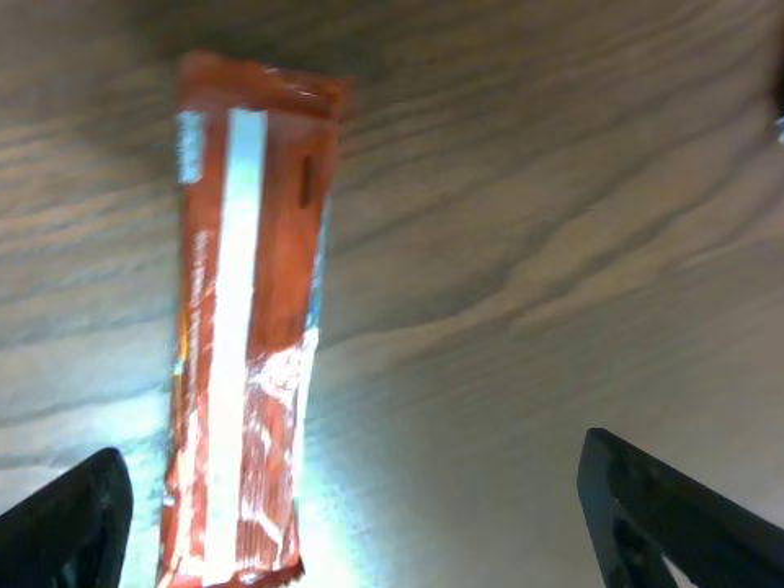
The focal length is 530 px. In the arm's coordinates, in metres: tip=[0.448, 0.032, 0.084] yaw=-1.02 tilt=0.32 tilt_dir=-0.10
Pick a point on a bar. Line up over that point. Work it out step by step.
Bar: at (242, 327)
Where the gripper would land: (300, 371)
Error right in the image: about -0.017 m
Error up in the image: about 0.015 m
Image right, in the arm's axes = (cos(yaw), sin(yaw)) = (cos(-1.02), sin(-1.02)) = (0.523, -0.852)
Image up, in the arm's axes = (-sin(yaw), cos(yaw)) = (0.852, 0.523)
Move = error right * image right + error up * image up = -0.017 * (0.523, -0.852) + 0.015 * (0.852, 0.523) = (0.004, 0.022) m
Goal = tip + move = (0.448, 0.032) + (0.004, 0.022) = (0.452, 0.054) m
Distance to move = sqrt(0.004^2 + 0.022^2) = 0.022 m
Lined up to begin with (within 0.02 m)? 0.022 >= 0.02, so no
